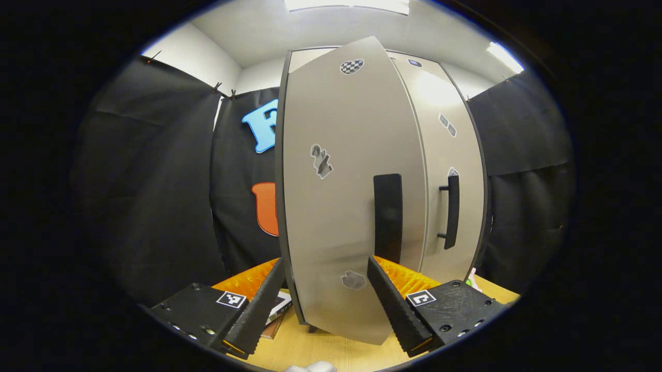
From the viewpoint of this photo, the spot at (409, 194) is 200 mm away.
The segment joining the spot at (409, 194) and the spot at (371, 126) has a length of 126 mm.
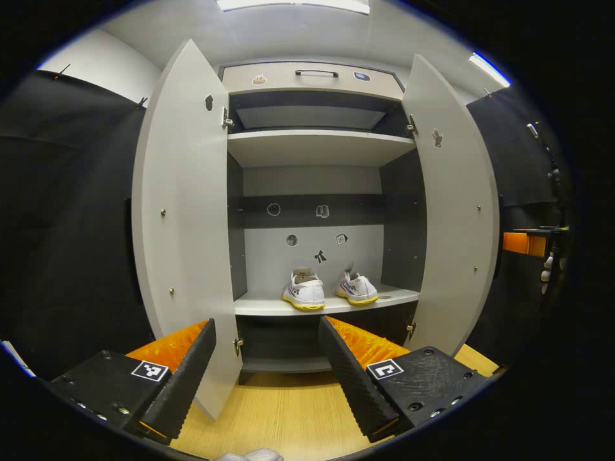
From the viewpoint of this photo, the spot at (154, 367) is 50 mm away.
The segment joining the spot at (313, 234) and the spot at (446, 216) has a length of 407 mm.
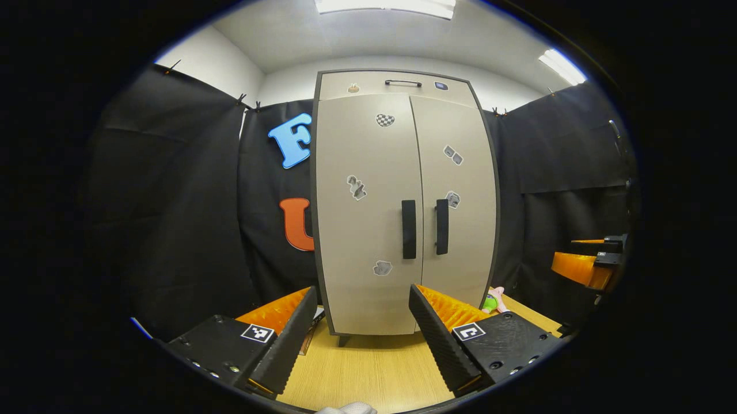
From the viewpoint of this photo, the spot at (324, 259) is 457 mm away.
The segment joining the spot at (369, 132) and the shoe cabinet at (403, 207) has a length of 231 mm.
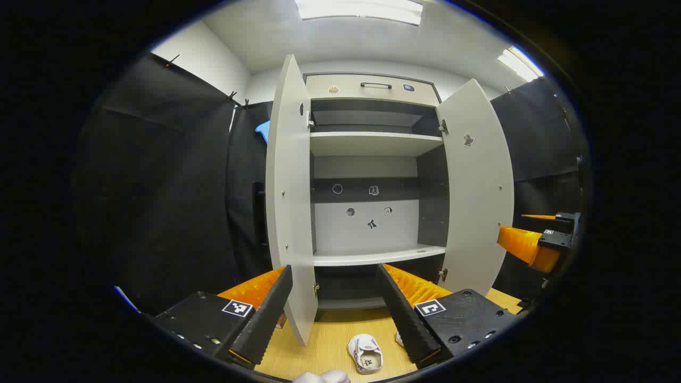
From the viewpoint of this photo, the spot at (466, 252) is 364 mm away.
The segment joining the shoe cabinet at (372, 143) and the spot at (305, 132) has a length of 246 mm.
